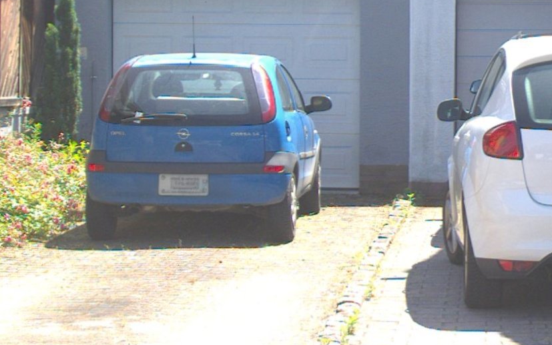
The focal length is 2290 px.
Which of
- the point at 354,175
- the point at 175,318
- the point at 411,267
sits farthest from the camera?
the point at 354,175

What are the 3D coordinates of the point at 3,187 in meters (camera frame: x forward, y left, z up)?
(17.74, 2.10, -0.12)

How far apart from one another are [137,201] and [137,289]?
2.91m

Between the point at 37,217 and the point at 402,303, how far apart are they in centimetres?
506

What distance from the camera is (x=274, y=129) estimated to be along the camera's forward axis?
17428 mm

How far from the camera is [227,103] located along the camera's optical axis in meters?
17.6

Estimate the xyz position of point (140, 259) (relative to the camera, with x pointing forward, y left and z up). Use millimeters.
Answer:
(16484, 973, -623)

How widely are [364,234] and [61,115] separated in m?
4.19

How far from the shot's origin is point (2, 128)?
19749 mm

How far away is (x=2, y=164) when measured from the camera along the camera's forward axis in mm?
17883

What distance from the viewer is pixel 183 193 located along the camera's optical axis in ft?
57.2

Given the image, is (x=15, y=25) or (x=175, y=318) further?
(x=15, y=25)

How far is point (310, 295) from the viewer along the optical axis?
14.5m

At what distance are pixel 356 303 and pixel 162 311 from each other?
4.12 feet

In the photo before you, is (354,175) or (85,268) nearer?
(85,268)

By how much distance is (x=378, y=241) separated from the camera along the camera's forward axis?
58.9 feet

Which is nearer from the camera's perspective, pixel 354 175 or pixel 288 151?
pixel 288 151

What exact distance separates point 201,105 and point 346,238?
5.74 feet

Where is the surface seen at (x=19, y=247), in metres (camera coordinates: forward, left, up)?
(17.13, 1.91, -0.55)

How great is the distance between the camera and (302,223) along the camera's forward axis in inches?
695

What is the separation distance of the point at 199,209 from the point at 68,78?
14.2 ft

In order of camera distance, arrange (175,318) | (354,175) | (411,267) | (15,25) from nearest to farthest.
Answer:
(175,318), (411,267), (15,25), (354,175)

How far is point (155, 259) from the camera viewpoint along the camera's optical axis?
54.1ft
